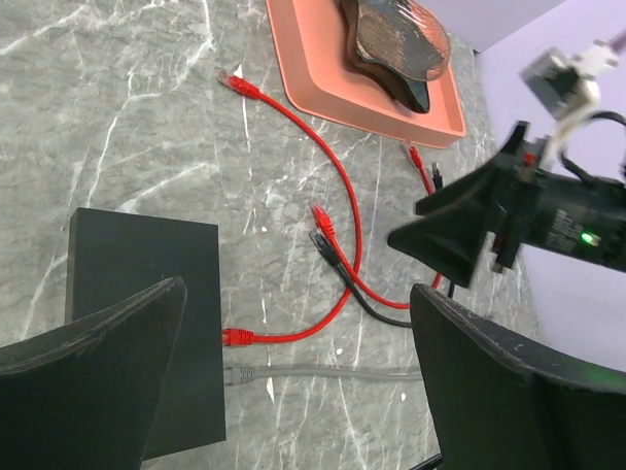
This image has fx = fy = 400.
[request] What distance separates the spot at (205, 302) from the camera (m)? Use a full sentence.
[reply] From the viewpoint of this photo, the spot at (205, 302) is 0.294 m away.
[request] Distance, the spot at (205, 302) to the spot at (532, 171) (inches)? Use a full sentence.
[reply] The estimated distance from the spot at (532, 171) to the spot at (205, 302) is 9.5 in.
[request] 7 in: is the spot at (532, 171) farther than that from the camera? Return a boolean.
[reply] True
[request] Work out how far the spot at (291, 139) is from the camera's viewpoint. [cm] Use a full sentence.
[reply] Measured from the camera, the spot at (291, 139) is 43.1 cm away.
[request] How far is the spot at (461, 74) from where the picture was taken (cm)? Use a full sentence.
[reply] The spot at (461, 74) appears at a camera distance of 78.3 cm.
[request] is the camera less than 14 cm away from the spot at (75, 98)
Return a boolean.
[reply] False
